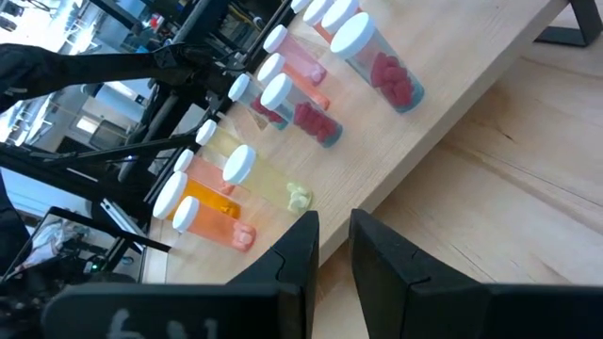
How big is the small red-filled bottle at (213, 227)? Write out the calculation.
Physical span ~ 7.0 cm
Opposite edges: (177, 210), (250, 246)
Span in the image = sqrt((250 - 177)**2 + (246 - 210)**2) = 81 px
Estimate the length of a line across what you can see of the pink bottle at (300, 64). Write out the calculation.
Physical span ~ 6.6 cm
Opposite edges: (270, 34), (319, 83)
Span in the image = sqrt((319 - 270)**2 + (83 - 34)**2) = 69 px
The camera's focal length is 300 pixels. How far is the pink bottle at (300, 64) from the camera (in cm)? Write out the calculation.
Depth = focal length * physical span / span in the image = 300 * 6.6 / 69 = 28.7 cm
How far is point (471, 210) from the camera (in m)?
0.176
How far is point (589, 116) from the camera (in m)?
0.154
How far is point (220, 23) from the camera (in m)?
1.035
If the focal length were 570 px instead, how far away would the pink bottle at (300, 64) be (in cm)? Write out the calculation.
Depth = focal length * physical span / span in the image = 570 * 6.6 / 69 = 54.5 cm
